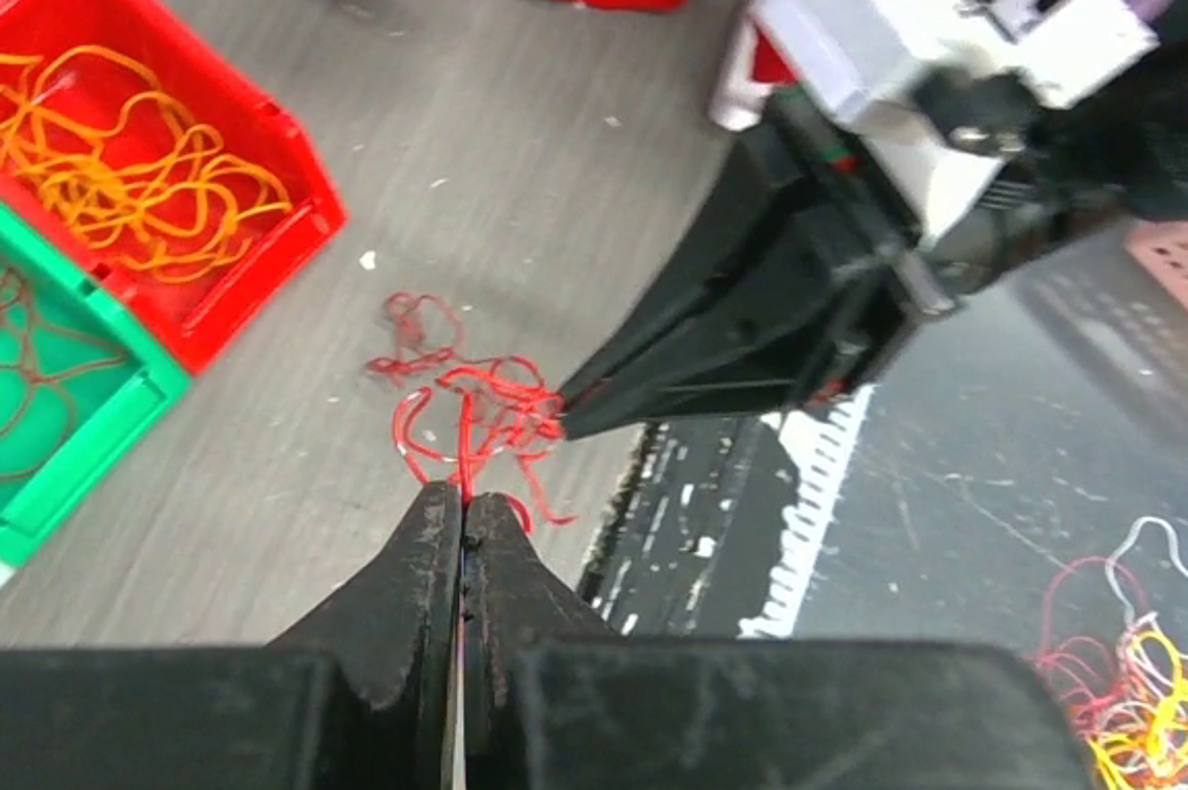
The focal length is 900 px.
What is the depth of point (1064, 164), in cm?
24.8
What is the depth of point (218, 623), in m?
0.47
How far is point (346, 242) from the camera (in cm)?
51.3
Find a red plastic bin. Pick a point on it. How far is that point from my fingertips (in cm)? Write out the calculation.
Where the fingertips would meet: at (456, 499), depth ≈ 14.9 cm
Red plastic bin: at (73, 3), depth ≈ 43.6 cm
Forward = object depth - fingertip depth = 43.6 - 14.9 = 28.7 cm
Right of the fingertips ≈ -19.3 cm
Down from the fingertips ≈ -20.9 cm
Distance = sqrt(forward^2 + right^2 + down^2) = sqrt(28.7^2 + (-19.3)^2 + (-20.9)^2) = 40.4 cm
